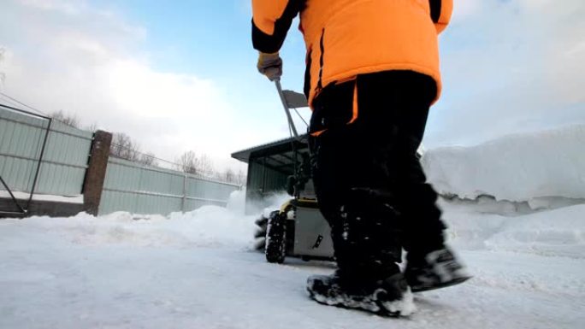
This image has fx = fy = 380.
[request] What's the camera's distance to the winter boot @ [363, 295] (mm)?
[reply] Its depth is about 1064 mm.
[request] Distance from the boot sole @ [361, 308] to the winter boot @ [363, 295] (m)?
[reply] roughly 0.049 m
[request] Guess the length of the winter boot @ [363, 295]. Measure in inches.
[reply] Around 11.7 in long.
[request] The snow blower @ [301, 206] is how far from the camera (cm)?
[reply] 226.1 cm from the camera.
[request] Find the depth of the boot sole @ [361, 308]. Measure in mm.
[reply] The camera is 1082 mm from the boot sole @ [361, 308].
